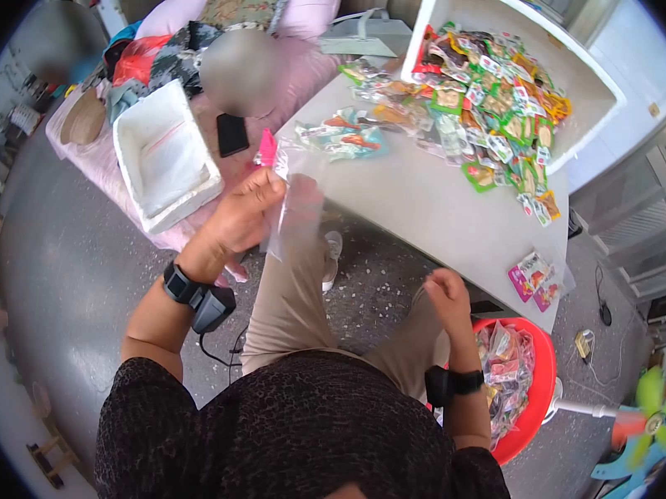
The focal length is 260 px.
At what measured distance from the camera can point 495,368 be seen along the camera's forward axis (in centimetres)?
70.8

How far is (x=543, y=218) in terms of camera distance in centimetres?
48.5

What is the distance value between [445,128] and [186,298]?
60.1 centimetres

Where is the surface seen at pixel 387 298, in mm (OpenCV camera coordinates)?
(197, 177, 895)

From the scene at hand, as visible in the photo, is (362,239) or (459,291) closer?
(459,291)

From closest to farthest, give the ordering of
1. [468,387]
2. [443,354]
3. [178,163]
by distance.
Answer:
[468,387] < [443,354] < [178,163]

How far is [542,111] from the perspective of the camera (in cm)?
44.9

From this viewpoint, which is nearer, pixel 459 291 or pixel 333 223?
pixel 459 291

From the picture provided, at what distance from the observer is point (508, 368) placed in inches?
27.51

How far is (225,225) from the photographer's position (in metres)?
0.236

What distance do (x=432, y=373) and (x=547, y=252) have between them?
0.443 metres

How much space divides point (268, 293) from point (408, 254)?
635 millimetres

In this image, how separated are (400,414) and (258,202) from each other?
0.878ft

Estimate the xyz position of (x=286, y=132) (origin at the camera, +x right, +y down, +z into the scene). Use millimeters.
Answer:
(-102, -254, 507)

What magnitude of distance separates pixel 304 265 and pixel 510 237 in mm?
455

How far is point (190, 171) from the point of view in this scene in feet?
1.546

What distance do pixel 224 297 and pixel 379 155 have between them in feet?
1.337

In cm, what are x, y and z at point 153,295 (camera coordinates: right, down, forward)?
(-21.4, 5.5, 24.5)

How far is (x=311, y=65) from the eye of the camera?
657mm

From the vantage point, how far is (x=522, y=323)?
750 millimetres

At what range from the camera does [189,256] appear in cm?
25.1

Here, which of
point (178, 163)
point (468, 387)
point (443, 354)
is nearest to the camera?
point (468, 387)
